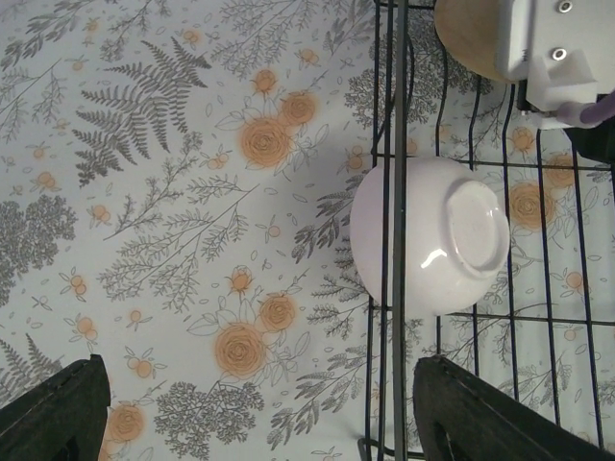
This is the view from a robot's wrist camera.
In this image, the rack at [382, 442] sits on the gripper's right.
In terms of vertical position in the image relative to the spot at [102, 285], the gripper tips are further down.
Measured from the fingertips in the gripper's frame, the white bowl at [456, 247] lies 12 centimeters to the right, 4 centimeters down and 14 centimeters forward.
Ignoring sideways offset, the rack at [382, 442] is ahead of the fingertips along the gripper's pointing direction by 14 centimeters.
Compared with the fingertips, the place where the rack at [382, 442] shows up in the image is lower.
